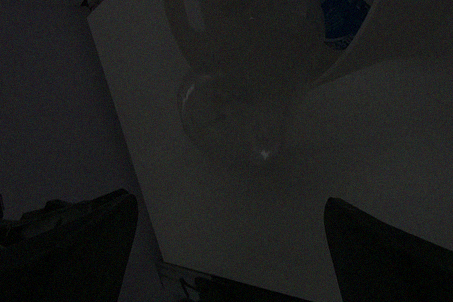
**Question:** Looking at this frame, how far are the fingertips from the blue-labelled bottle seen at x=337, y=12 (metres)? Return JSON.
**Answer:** {"estimate_m": 0.273}

